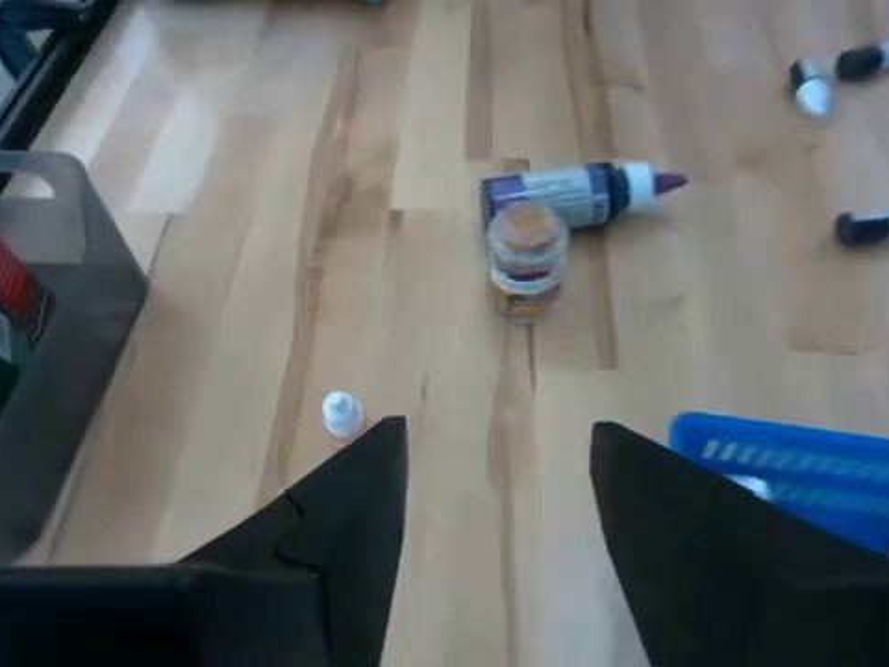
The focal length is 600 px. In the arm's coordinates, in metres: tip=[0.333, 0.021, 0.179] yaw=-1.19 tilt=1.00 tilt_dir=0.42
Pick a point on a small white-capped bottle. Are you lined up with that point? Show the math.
Small white-capped bottle: at (339, 406)
Spot straight below the gripper: (500, 636)
Offset right in the image ≈ -0.065 m
Offset up in the image ≈ 0.082 m
Image right, in the arm's axes = (cos(yaw), sin(yaw)) = (cos(-1.19), sin(-1.19)) = (0.372, -0.928)
Image up, in the arm's axes = (-sin(yaw), cos(yaw)) = (0.928, 0.372)
Move = offset right × image right + offset up × image up = -0.065 × (0.372, -0.928) + 0.082 × (0.928, 0.372) = (0.052, 0.091) m
Goal = tip + move = (0.333, 0.021) + (0.052, 0.091) = (0.385, 0.112) m
Distance to move = √(0.052² + 0.091²) = 0.105 m
Lined up (within 0.02 m)? 0.105 ≥ 0.02, so no
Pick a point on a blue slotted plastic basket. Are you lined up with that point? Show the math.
Blue slotted plastic basket: at (867, 484)
Spot straight below the gripper: (500, 636)
Offset right in the image ≈ 0.149 m
Offset up in the image ≈ 0.046 m
Image right, in the arm's axes = (cos(yaw), sin(yaw)) = (cos(-1.19), sin(-1.19)) = (0.372, -0.928)
Image up, in the arm's axes = (-sin(yaw), cos(yaw)) = (0.928, 0.372)
Move = offset right × image right + offset up × image up = 0.149 × (0.372, -0.928) + 0.046 × (0.928, 0.372) = (0.098, -0.121) m
Goal = tip + move = (0.333, 0.021) + (0.098, -0.121) = (0.431, -0.100) m
Distance to move = √(0.098² + (-0.121)²) = 0.156 m
Lined up (within 0.02 m)? 0.156 ≥ 0.02, so no
